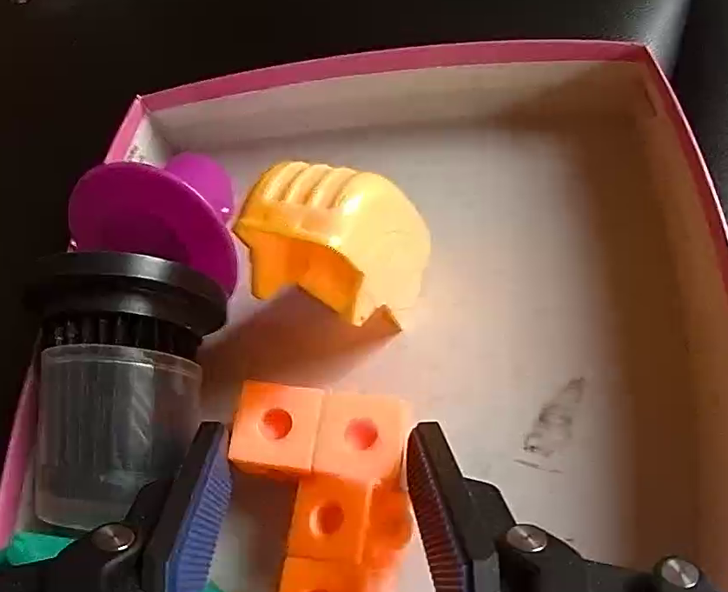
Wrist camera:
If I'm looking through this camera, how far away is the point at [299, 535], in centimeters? Roughly 10.9 centimetres.
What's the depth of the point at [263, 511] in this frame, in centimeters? About 13.3 centimetres from the camera.
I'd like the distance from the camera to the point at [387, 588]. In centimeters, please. I'd estimate 10.9 centimetres.
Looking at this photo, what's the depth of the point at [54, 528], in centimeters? I'd estimate 11.8 centimetres.
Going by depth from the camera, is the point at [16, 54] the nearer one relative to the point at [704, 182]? No.
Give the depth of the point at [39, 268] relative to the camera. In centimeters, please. Estimated at 11.8 centimetres.
